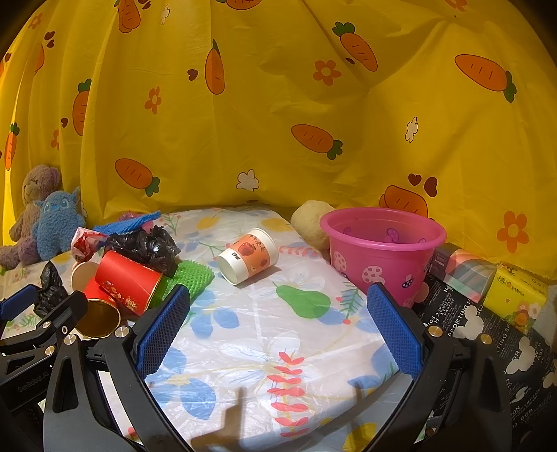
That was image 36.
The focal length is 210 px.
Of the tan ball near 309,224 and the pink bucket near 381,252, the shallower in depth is the pink bucket.
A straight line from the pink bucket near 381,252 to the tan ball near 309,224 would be 28.7 cm long.
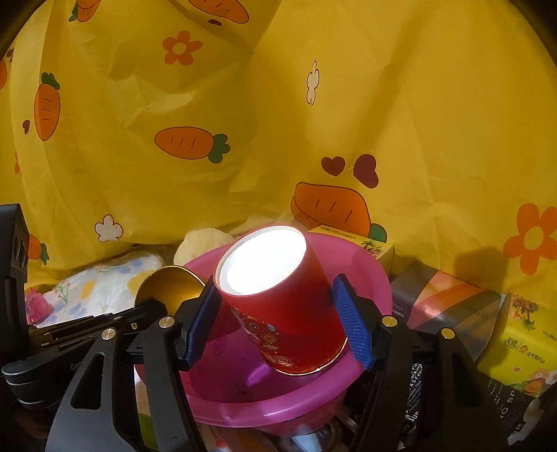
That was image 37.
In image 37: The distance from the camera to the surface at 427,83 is 14.5 cm.
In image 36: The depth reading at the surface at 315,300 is 28.5 cm.
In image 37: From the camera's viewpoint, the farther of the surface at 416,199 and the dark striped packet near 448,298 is the surface at 416,199.
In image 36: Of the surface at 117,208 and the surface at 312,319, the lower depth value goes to the surface at 312,319.
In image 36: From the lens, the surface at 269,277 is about 34.2 cm away.
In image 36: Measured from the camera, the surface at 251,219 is 53.7 cm away.
